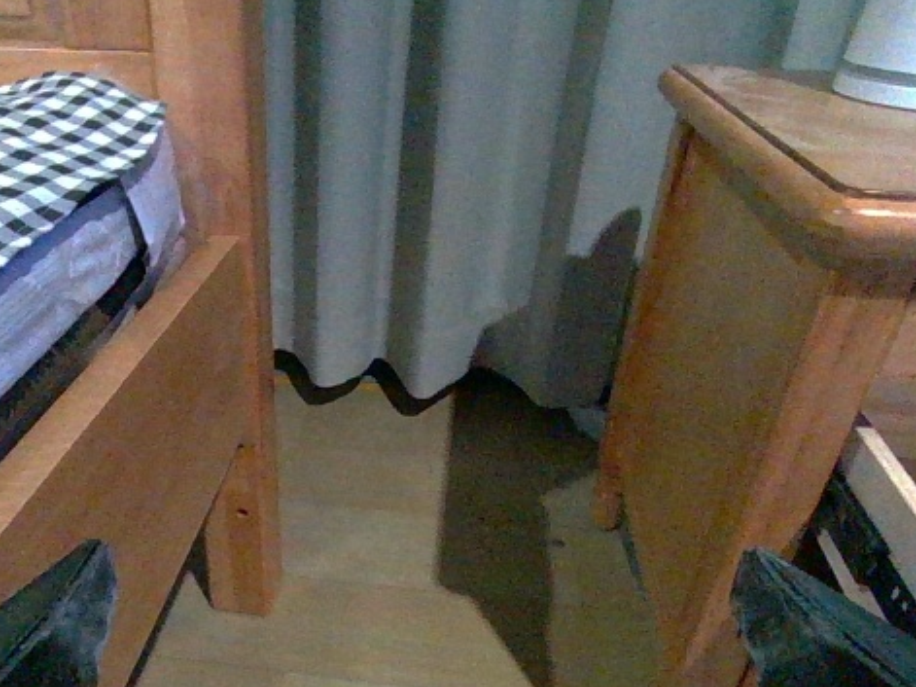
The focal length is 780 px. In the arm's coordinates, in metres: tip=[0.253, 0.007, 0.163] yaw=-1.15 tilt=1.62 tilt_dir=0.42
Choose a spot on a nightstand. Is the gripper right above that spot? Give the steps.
Nightstand: pixel (759, 322)
Spot straight below the gripper: below the image
Gap right in the image ~ 0.232 m
Gap up in the image ~ 0.340 m
Image right, in the arm's axes = (cos(yaw), sin(yaw)) = (cos(-1.15), sin(-1.15)) = (0.408, -0.913)
Image up, in the arm's axes = (-sin(yaw), cos(yaw)) = (0.913, 0.408)
Move = gap right * image right + gap up * image up = 0.232 * (0.408, -0.913) + 0.340 * (0.913, 0.408) = (0.405, -0.073) m
New position = tip + move = (0.253, 0.007) + (0.405, -0.073) = (0.658, -0.066) m
Length of the move = sqrt(0.405**2 + (-0.073)**2) = 0.412 m
Lined up (within 0.02 m)? 0.412 >= 0.02, so no
